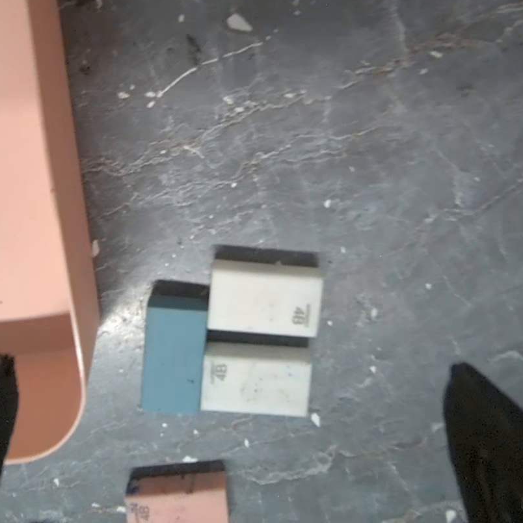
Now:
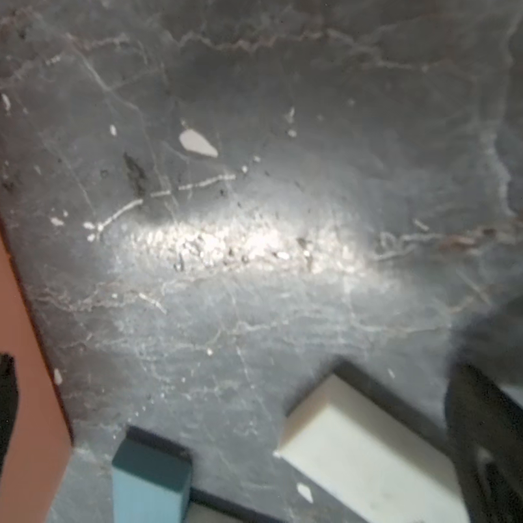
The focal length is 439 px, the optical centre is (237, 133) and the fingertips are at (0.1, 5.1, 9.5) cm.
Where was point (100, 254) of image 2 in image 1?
[156, 117]
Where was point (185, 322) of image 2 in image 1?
[218, 162]
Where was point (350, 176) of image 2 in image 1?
[327, 36]
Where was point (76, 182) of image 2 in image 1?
[146, 60]
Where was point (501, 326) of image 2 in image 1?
[406, 119]
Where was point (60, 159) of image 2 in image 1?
[136, 42]
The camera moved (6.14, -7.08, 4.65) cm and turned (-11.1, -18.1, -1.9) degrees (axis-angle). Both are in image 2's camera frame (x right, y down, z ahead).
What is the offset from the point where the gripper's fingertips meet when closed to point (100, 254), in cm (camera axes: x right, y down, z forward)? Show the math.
In image 1: (156, 117)
Lens distortion: small
Without the rotation = (156, 117) rotated by (11.1, 18.1, 1.9) degrees = (298, 29)
Disparity in y = 29 - 254 = -225 px
Pixels from centre = 29 - 133 = -104 px
Depth = (focal length × move down - pixels from centre × move ahead) / disparity = (439 × (-7.08) - (-104) × 4.65) / (-225) = (-3108.12 - (-483.6)) / (-225) = -2624.52 / (-225) = 11.7 cm
Right of the camera ≈ -3.6 cm
Down from the camera ≈ 3.0 cm
From the fingertips = (right, down, depth) - fingertips = (-3.6, 3.0, 11.7) - (0.1, 5.1, 9.5) = (-3.7, -2.1, 2.2) cm
Between the fingers? no
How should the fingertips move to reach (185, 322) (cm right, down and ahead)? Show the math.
In image 1: (218, 162)
Lens distortion: small
Without the rotation = (218, 162) rotated by (11.1, 18.1, 1.9) degrees = (361, 77)
Disparity in y = 77 - 322 = -245 px
Pixels from centre = 77 - 133 = -56 px
Depth = (focal length × move down - pixels from centre × move ahead) / disparity = (439 × (-7.08) - (-56) × 4.65) / (-245) = (-3108.12 - (-260.4)) / (-245) = -2847.72 / (-245) = 11.6 cm
Right of the camera ≈ -1.4 cm
Down from the camera ≈ 4.7 cm
From the fingertips = (right, down, depth) - fingertips = (-1.4, 4.7, 11.6) - (0.1, 5.1, 9.5) = (-1.5, -0.4, 2.1) cm
Between the fingers? no
